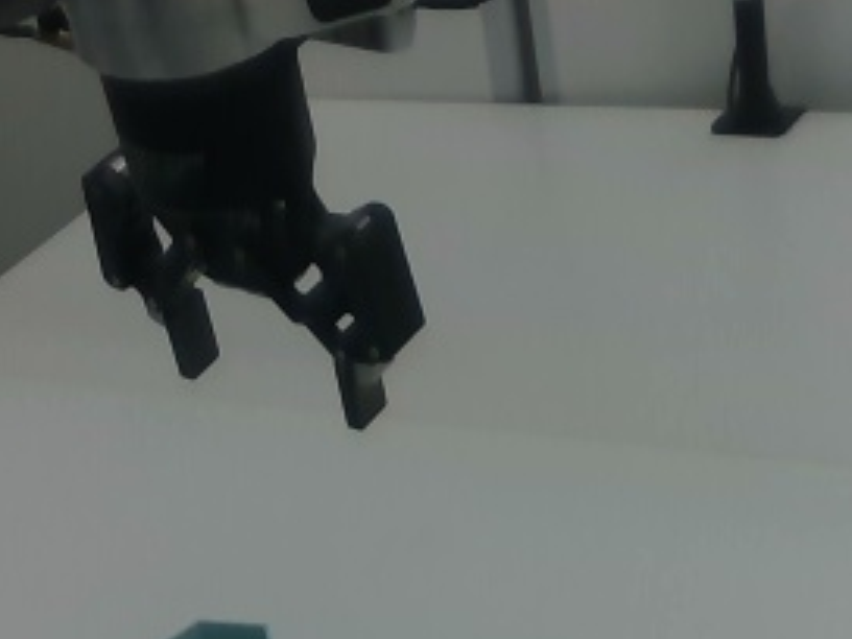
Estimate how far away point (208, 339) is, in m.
0.841
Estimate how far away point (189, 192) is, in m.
0.717
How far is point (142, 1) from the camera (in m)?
0.658
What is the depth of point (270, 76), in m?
0.700
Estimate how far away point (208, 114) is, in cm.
69.5
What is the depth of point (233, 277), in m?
0.775
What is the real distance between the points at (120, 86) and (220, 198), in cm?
5.5
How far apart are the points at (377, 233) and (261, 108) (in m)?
0.065
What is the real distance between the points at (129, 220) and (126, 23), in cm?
14.4
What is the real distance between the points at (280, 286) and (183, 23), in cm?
12.2
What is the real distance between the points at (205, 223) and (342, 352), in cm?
7.5
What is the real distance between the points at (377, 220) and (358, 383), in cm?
7.8
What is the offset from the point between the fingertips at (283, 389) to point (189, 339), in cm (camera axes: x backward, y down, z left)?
-0.5, -2.2, 4.2
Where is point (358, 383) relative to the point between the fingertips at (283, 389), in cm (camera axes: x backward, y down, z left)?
4.2, 0.1, -3.5
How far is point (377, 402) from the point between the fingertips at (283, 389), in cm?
5.7
